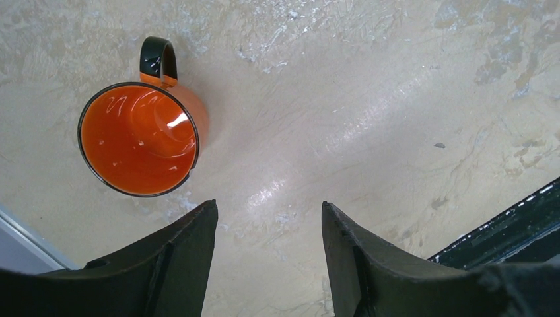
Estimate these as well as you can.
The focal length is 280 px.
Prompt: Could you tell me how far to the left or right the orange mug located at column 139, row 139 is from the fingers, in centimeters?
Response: Best guess: 13.9 cm left.

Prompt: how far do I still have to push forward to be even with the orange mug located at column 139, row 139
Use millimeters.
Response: 127 mm along the approach axis.

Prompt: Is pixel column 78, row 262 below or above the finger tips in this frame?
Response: Pixel column 78, row 262 appears below the finger tips in the frame.

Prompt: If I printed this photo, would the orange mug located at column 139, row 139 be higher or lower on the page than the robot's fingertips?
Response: In the photo, the orange mug located at column 139, row 139 appears higher than the robot's fingertips.

